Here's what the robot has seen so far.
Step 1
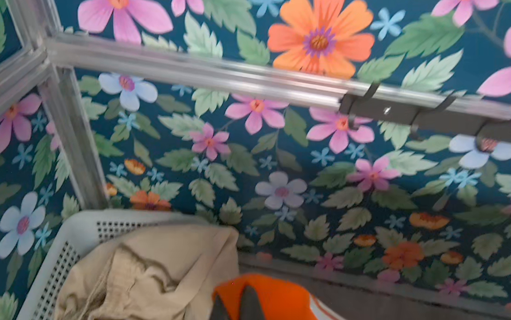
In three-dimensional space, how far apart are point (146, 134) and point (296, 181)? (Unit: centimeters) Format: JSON {"answer_cm": 25.8}
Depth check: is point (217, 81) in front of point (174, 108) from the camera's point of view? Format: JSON {"answer": true}
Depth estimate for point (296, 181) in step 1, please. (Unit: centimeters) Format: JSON {"answer_cm": 52.8}
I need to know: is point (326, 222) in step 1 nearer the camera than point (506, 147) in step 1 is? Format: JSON {"answer": false}
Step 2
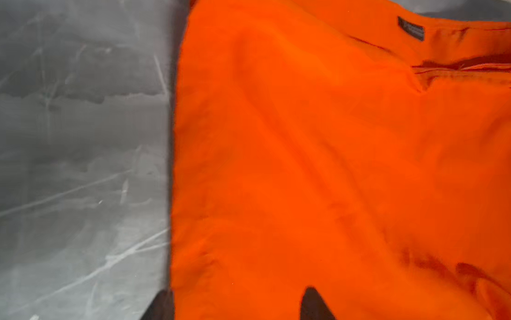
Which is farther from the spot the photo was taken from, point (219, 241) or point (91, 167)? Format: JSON {"answer": "point (219, 241)"}
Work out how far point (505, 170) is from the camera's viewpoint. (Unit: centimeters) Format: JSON {"answer_cm": 30.6}
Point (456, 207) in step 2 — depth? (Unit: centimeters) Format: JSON {"answer_cm": 29.9}
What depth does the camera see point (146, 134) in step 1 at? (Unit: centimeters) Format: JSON {"answer_cm": 49.6}
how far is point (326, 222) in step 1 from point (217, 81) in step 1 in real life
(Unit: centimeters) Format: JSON {"answer_cm": 33.7}
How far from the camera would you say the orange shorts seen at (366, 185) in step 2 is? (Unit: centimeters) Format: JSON {"answer_cm": 24.3}
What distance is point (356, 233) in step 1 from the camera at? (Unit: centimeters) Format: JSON {"answer_cm": 59.7}
